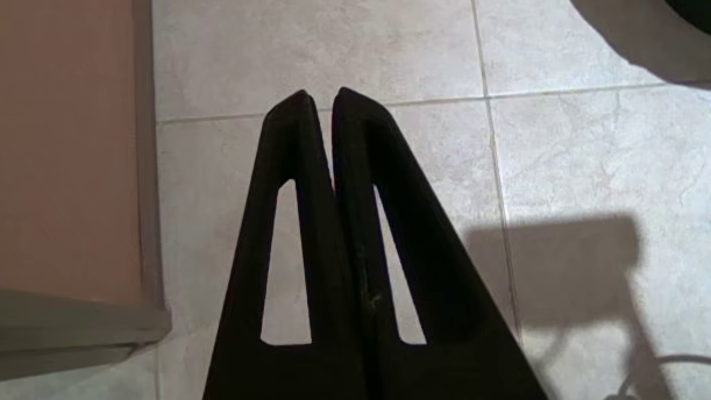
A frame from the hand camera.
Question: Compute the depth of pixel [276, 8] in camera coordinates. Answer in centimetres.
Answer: ~70.0 cm.

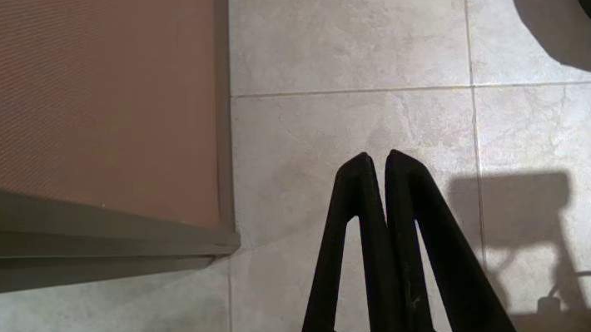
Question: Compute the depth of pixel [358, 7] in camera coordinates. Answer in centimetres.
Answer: ~69.4 cm.

